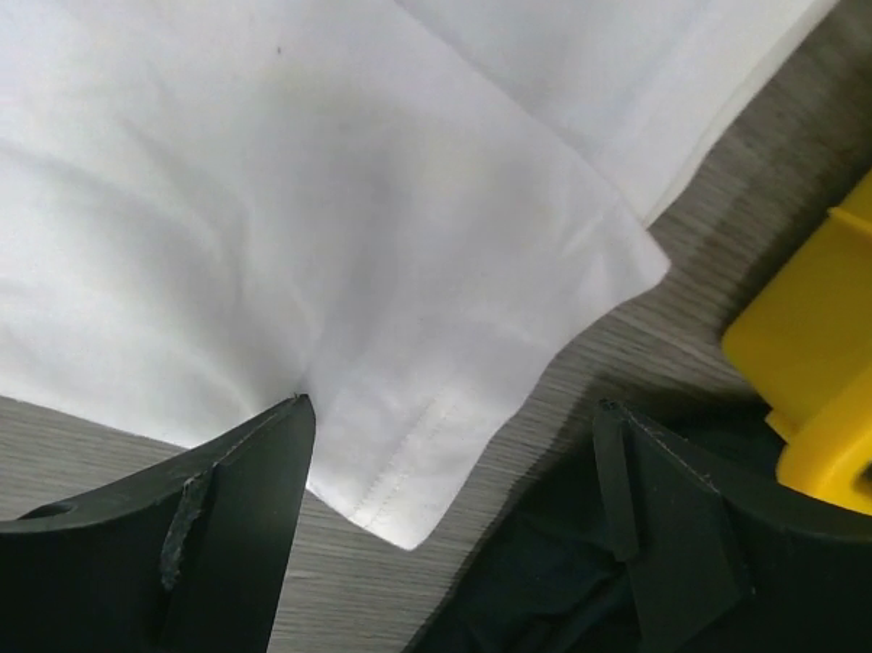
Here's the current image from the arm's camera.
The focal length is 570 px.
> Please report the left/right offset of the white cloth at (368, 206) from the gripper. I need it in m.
0.020 meters to the left
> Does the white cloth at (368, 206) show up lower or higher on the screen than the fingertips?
higher
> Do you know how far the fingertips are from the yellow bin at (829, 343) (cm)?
roughly 9.7 centimeters
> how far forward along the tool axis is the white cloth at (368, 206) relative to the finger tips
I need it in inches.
roughly 1.0 inches
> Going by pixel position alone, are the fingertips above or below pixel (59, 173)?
below
